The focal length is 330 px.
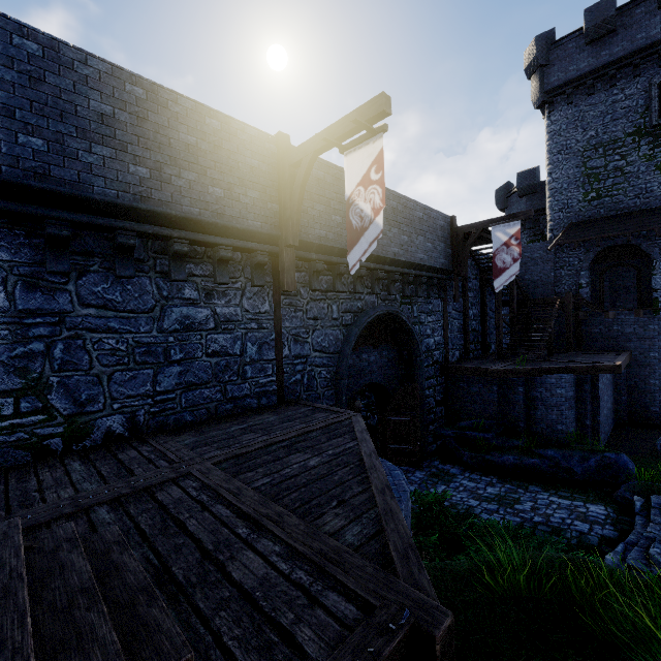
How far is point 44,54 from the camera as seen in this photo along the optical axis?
5309 millimetres

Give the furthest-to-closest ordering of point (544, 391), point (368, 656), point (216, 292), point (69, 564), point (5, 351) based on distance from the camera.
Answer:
point (544, 391) → point (216, 292) → point (5, 351) → point (69, 564) → point (368, 656)

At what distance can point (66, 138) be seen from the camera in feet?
18.0

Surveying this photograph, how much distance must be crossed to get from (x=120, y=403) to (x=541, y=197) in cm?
3012

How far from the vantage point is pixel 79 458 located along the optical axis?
18.3ft

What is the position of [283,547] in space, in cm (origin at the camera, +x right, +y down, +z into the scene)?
(-45, 206, 313)

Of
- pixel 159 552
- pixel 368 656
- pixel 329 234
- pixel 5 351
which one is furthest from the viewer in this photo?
pixel 329 234

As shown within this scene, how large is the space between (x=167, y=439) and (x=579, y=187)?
25418 millimetres

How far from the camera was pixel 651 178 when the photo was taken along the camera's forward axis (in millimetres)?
17984

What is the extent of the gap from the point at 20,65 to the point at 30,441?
596 centimetres

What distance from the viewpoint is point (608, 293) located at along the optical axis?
2372 cm

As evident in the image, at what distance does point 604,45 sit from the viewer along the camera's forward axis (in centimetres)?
1883

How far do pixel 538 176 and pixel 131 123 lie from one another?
28.9m

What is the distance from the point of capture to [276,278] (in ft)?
29.7

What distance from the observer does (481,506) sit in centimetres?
1021

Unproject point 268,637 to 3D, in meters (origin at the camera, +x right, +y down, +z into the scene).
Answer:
(-0.42, 2.08, 2.23)

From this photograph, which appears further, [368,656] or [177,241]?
[177,241]

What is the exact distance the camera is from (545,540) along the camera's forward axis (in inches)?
269

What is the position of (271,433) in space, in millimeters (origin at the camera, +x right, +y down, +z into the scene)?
(-1169, 2024, 6508)

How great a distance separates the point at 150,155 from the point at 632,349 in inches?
960

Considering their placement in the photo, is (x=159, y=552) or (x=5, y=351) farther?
(x=5, y=351)

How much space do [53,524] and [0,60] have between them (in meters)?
6.59

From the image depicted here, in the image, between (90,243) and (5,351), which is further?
(90,243)
